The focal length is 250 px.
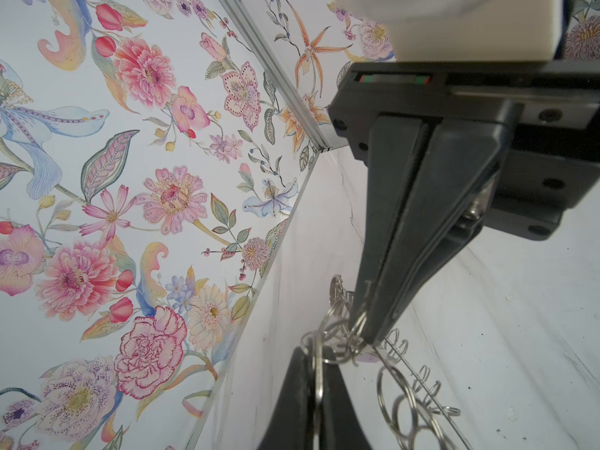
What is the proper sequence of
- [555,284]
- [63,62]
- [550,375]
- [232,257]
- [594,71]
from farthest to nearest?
[232,257] → [63,62] → [555,284] → [550,375] → [594,71]

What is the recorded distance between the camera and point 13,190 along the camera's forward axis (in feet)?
1.37

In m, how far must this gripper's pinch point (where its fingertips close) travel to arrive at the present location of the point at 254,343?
0.56

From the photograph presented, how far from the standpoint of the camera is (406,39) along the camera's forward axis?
95mm

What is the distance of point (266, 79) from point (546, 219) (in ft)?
2.78

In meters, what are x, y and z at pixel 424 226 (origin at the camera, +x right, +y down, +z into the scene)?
(0.043, 0.000, 0.084)

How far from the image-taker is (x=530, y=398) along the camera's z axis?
0.960 ft

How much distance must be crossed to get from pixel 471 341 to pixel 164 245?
1.969 feet

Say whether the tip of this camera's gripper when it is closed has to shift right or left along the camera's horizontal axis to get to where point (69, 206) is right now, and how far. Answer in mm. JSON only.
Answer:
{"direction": "left", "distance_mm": 407}

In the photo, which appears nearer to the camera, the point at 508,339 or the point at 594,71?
the point at 594,71

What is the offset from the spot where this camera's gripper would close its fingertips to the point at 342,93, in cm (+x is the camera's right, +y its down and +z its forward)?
(1.5, -10.4, 1.6)

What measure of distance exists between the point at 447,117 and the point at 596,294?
41.0 cm

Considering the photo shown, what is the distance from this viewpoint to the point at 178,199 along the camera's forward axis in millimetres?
602

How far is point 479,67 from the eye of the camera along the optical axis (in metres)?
0.09

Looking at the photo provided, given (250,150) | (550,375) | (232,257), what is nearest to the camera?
(550,375)

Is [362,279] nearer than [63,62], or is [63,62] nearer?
[362,279]

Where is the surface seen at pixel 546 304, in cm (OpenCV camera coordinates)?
(33.5, 10.1, 32.7)

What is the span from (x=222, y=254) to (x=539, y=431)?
63.8 cm

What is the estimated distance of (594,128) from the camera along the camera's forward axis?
7.6 cm

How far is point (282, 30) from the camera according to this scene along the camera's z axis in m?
0.71

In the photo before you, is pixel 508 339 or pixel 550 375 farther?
pixel 508 339

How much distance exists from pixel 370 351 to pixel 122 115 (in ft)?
2.06

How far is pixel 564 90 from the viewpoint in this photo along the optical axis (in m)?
0.07

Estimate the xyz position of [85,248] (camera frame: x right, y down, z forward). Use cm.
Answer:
(-38.5, 4.0, 47.8)

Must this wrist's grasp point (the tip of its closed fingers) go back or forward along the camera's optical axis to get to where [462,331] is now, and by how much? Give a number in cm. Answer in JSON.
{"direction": "forward", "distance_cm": 27.2}

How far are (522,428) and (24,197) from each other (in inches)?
29.77

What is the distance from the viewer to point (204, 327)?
0.63m
